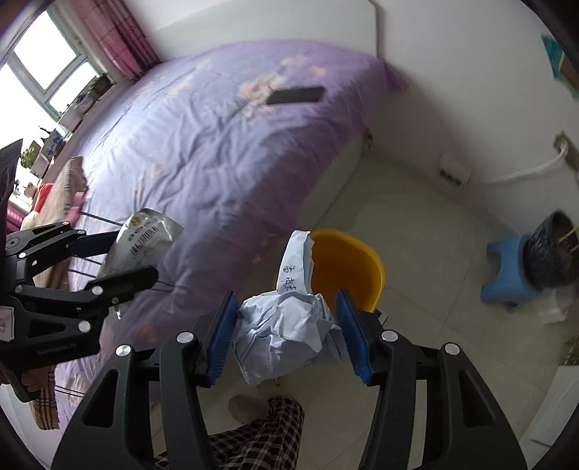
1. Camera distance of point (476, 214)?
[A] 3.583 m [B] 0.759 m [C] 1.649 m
[B] 0.759 m
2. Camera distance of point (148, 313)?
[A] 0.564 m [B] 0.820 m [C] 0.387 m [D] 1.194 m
[C] 0.387 m
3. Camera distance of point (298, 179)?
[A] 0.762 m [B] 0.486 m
[B] 0.486 m
